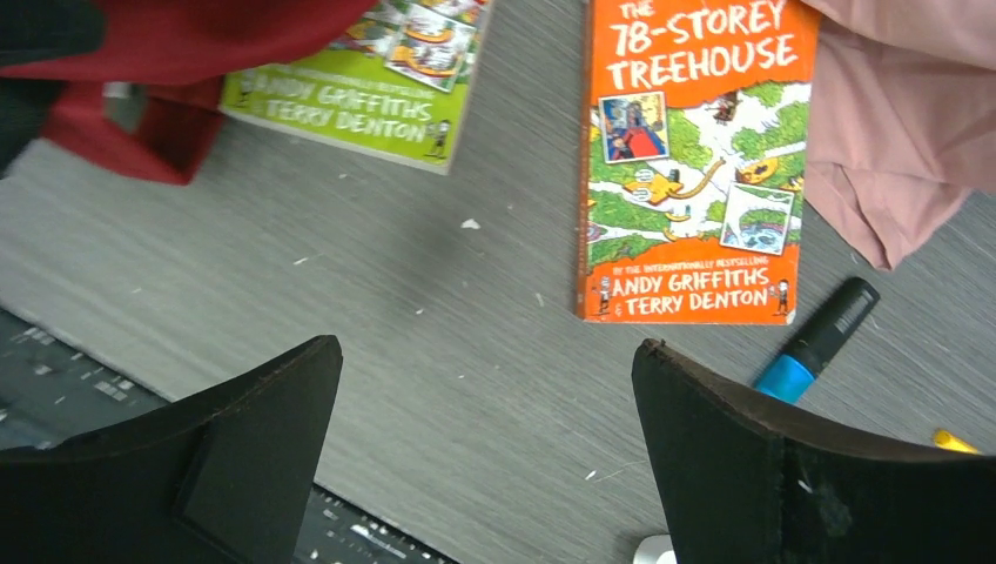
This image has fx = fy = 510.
**what's the forward distance to the book located at <697, 65> from the fingertips along the gripper's axis
A. 8.2 inches
B. 14.7 inches**
A

**The blue marker — depth?
A. 6.4 inches
B. 13.2 inches**
B

**sideways offset the book located at <697, 65> vs gripper
A. right 4.9 inches
B. left 4.9 inches**
A

